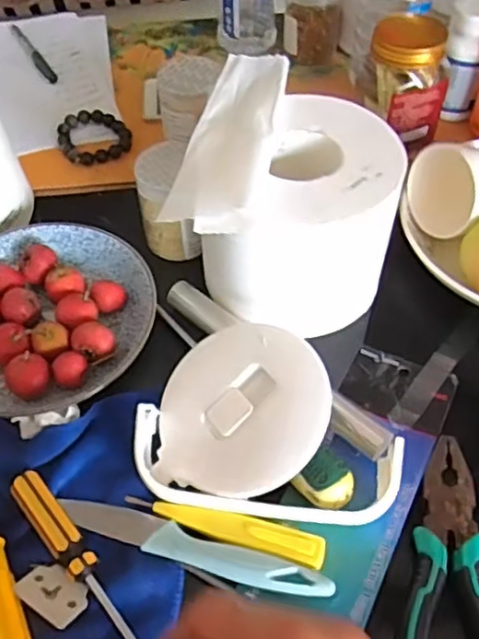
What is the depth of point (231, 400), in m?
0.420
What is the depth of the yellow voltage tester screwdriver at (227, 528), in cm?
40.7
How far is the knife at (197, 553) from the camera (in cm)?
39.4
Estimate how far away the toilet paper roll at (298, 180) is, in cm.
48.6
